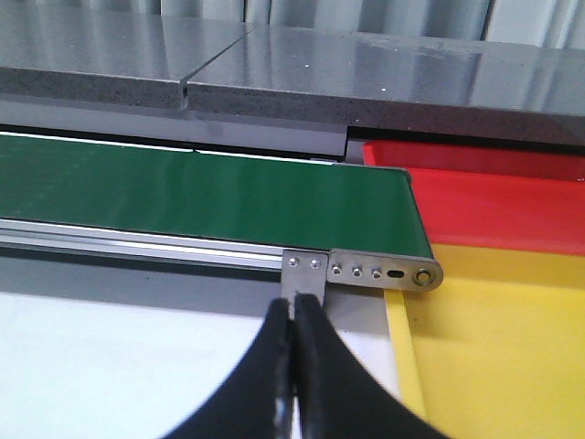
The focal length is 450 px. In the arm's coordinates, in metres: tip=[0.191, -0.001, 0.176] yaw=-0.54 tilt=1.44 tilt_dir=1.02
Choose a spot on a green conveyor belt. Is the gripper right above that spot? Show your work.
Green conveyor belt: at (297, 205)
Where the gripper would land: below the image
Gap right in the image ≈ 0.005 m
Gap up in the image ≈ 0.246 m
Image right, in the arm's axes = (cos(yaw), sin(yaw)) = (cos(-0.54), sin(-0.54)) = (0.858, -0.514)
Image up, in the arm's axes = (-sin(yaw), cos(yaw)) = (0.514, 0.858)
Move = gap right × image right + gap up × image up = 0.005 × (0.858, -0.514) + 0.246 × (0.514, 0.858) = (0.131, 0.208) m
Target = tip + move = (0.191, -0.001) + (0.131, 0.208) = (0.322, 0.207) m
Distance to move = √(0.131² + 0.208²) = 0.246 m
Lined up (within 0.02 m)? 0.246 ≥ 0.02, so no
